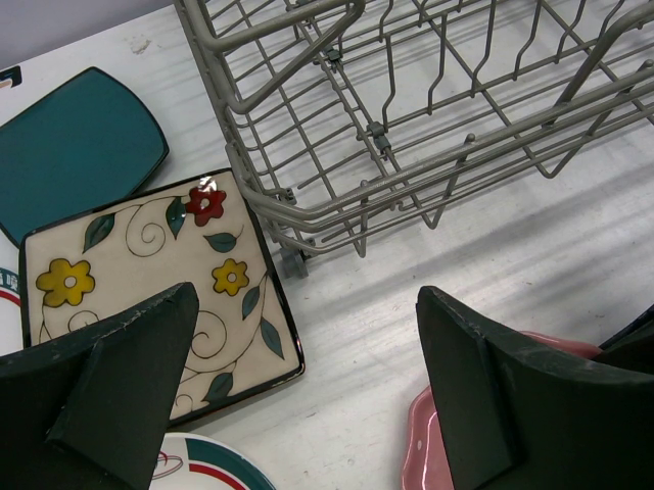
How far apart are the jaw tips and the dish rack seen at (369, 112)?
The dish rack seen at (369, 112) is 30.6 cm away.

